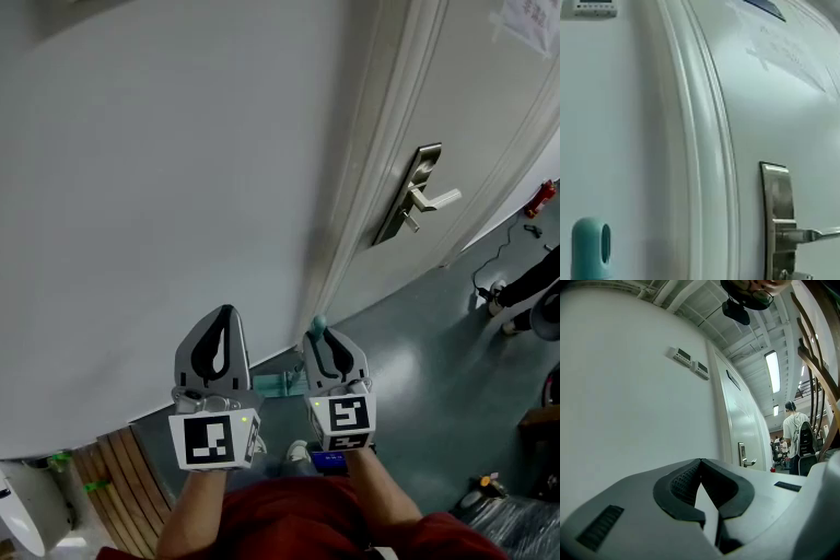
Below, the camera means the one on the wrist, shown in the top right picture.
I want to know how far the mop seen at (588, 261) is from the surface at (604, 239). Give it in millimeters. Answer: It comes to 13 millimeters.
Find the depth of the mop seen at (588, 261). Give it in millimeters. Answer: Looks like 68 millimeters.
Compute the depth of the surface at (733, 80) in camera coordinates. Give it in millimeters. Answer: 469 millimeters from the camera.
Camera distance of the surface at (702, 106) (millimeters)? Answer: The surface at (702, 106) sits about 370 millimeters away.
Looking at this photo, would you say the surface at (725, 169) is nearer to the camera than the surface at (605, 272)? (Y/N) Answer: N.
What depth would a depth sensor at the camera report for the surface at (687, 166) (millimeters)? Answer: Maybe 276 millimeters.
